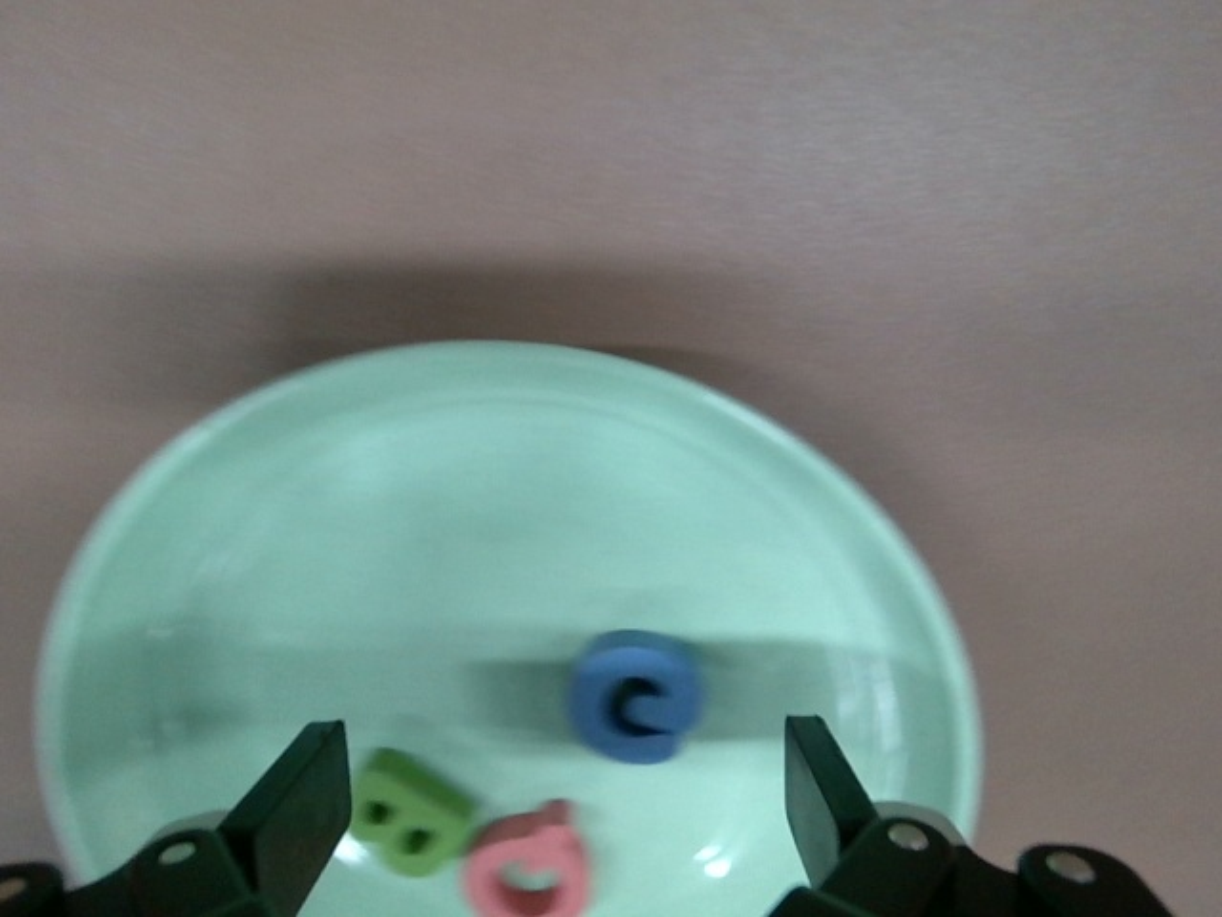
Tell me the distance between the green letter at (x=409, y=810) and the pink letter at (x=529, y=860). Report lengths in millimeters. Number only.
33
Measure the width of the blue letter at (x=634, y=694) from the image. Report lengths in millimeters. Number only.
30
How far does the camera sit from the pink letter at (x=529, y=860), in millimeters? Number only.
183
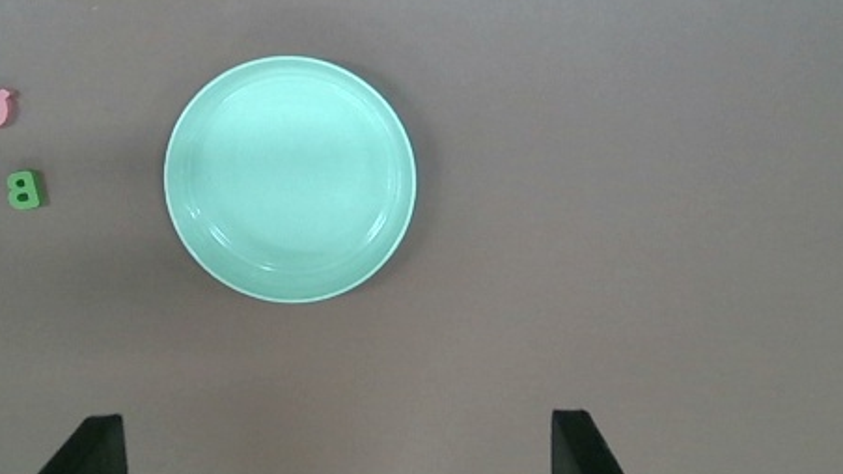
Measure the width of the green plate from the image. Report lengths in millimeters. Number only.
198
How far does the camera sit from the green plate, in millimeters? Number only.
589
